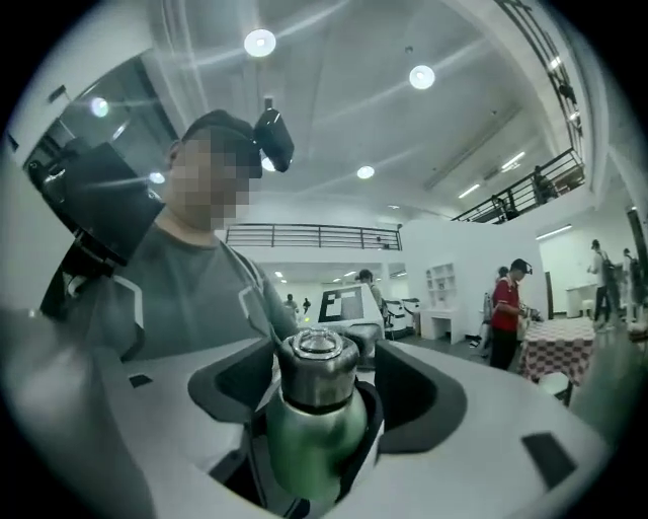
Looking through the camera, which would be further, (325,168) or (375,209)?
(375,209)

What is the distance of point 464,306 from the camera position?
110.20 inches

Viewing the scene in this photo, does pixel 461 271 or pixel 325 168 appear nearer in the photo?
pixel 461 271

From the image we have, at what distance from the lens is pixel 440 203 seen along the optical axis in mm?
6159

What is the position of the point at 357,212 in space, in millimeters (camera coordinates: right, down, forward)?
(1385, -2167, 6023)

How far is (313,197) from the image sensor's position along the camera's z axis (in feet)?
19.09

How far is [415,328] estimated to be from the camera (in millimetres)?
3876

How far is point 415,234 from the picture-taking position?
4.49m

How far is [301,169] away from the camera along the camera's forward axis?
15.157 feet

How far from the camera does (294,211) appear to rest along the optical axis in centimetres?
547.4

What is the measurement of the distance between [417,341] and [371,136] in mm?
5767

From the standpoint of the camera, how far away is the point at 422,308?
4.07 metres

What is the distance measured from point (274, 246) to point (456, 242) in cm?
519.7

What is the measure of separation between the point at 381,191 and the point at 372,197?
45.5 cm

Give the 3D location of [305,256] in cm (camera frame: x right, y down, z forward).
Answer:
(-61.0, -26.1, 488.9)

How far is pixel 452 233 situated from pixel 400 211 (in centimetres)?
385.1
